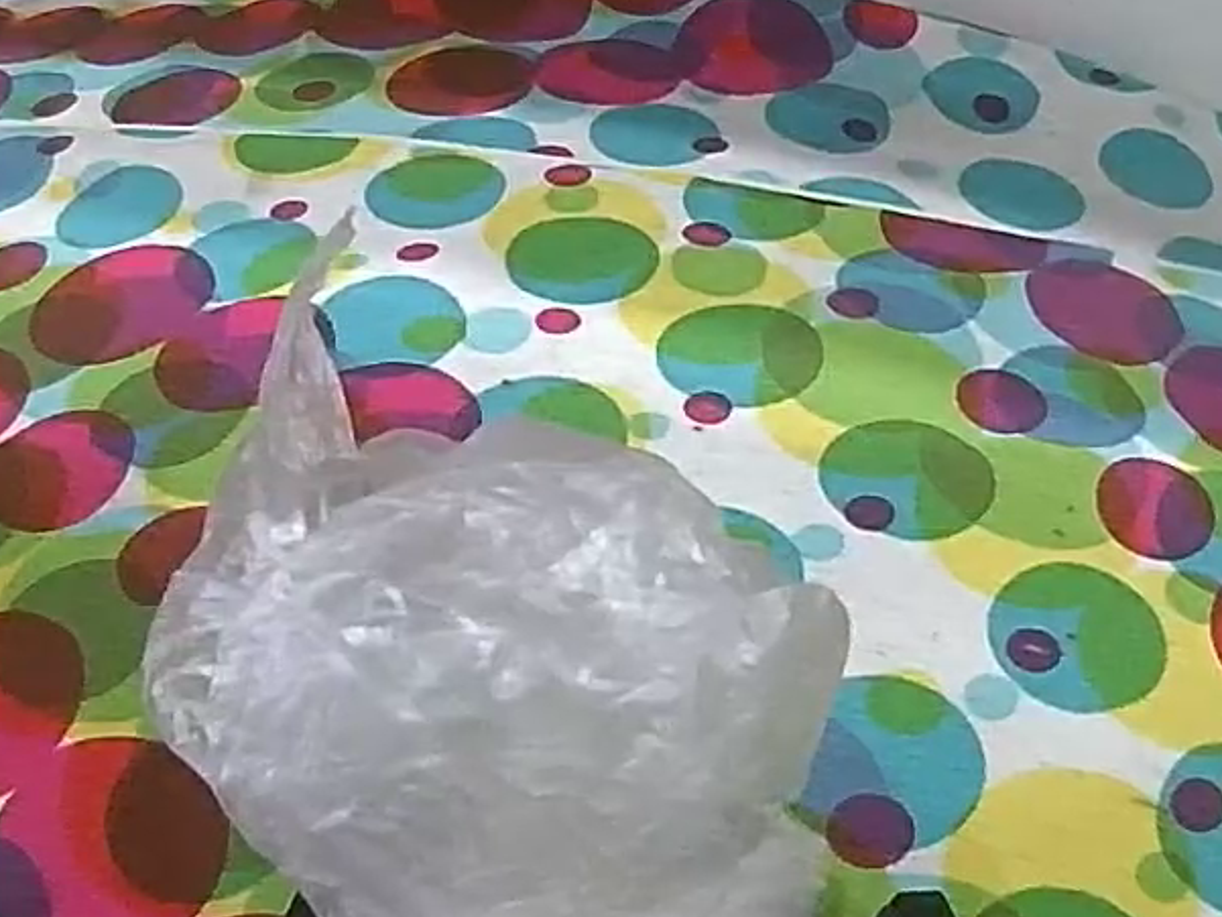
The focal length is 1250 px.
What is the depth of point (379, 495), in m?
0.095
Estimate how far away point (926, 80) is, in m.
0.240
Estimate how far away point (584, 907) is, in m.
0.090
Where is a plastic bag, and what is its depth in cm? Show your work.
Position in the image: (495, 688)
Edge pixels: (284, 871), (838, 602)
Apparent size = sqrt((838 - 284)**2 + (871 - 602)**2) = 616 px
Real size ~ 4.7 cm
Depth = focal length * real size / apparent size = 1250 * 4.7 / 616 = 9.5 cm
